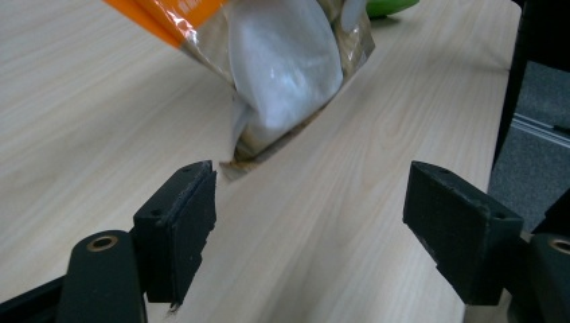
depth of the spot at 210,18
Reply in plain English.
The camera is 4.9 in from the spot at 210,18.
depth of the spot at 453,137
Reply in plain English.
The camera is 8.5 in from the spot at 453,137.
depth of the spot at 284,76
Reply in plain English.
The camera is 6.1 in from the spot at 284,76.
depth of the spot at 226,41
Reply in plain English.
The camera is 5.1 in from the spot at 226,41.
